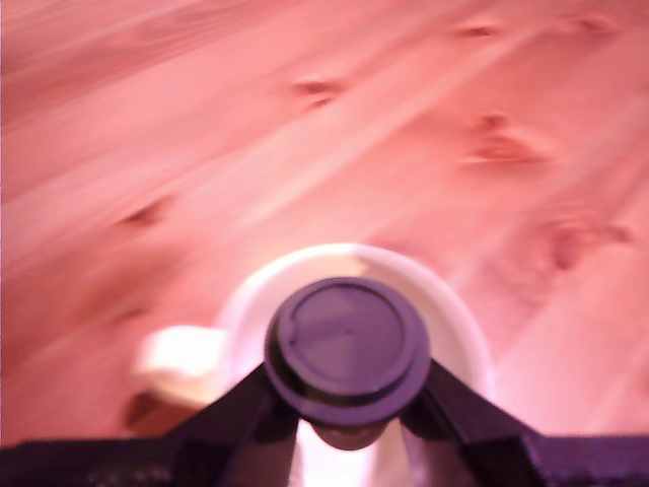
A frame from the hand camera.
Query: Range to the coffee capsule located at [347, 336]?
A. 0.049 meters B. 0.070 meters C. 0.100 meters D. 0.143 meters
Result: C. 0.100 meters
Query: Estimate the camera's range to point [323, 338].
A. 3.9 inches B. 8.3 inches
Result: A. 3.9 inches
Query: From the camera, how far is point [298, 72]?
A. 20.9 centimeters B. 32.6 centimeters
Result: B. 32.6 centimeters
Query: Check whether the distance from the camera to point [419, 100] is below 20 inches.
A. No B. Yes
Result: B. Yes
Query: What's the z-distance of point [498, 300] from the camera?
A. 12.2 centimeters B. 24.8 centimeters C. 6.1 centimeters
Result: B. 24.8 centimeters
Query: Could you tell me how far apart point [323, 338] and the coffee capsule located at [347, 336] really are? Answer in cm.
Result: 0.5 centimeters
